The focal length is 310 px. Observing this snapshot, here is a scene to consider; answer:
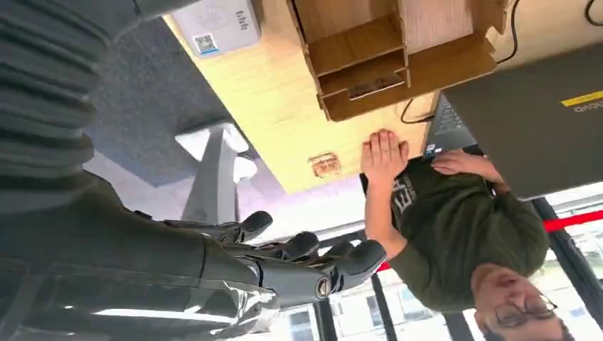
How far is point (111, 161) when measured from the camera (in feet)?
5.690

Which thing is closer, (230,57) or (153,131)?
(230,57)

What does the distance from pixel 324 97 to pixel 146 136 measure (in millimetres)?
1515

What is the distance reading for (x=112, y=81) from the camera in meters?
1.281

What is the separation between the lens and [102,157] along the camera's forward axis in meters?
1.689

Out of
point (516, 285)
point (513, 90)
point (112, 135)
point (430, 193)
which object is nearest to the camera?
point (513, 90)

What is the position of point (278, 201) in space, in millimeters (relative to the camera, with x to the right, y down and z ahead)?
(-191, 232, 2483)

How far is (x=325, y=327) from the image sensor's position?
2.979m

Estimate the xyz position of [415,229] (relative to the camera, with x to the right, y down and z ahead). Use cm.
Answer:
(38.8, 19.6, 104.9)

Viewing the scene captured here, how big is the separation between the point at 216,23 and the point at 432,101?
0.413m

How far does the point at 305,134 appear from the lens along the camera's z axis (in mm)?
598

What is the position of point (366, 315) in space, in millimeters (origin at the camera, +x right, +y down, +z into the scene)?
(654, 1457, 3109)

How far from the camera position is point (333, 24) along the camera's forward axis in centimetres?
33.7

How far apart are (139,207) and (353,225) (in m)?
1.984

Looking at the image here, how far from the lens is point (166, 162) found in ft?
5.979

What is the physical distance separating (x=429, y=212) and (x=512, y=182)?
2.167 ft

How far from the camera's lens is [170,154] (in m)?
1.764

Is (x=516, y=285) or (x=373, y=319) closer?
(x=516, y=285)

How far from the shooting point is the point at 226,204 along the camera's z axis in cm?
149.5

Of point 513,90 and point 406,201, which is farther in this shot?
point 406,201

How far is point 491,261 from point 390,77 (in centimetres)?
79.9

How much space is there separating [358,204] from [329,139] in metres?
2.267

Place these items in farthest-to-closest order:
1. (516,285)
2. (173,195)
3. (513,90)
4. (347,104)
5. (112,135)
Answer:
1. (173,195)
2. (112,135)
3. (516,285)
4. (513,90)
5. (347,104)
